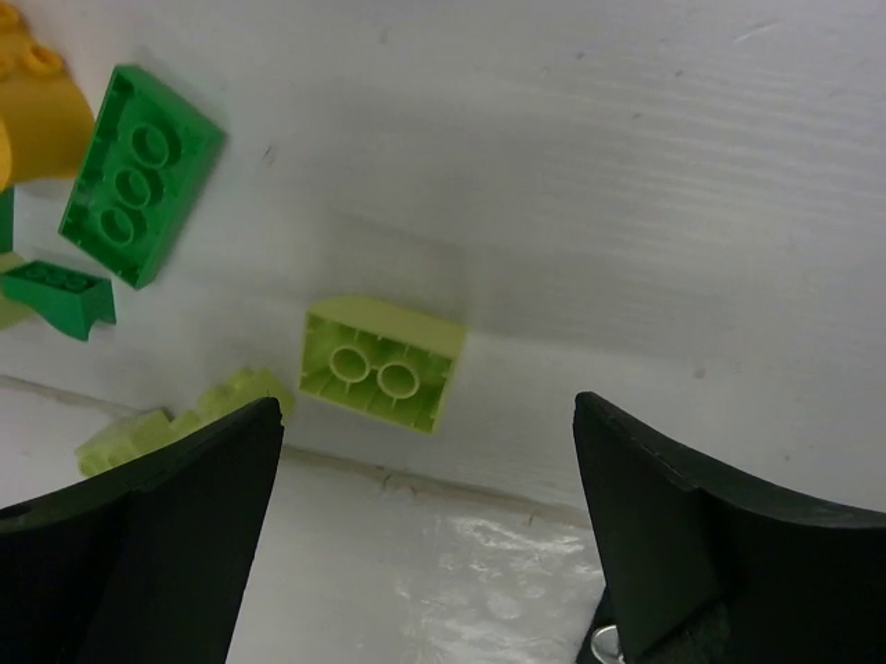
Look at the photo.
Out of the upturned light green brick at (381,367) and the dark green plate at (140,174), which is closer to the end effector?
The upturned light green brick, it's closer.

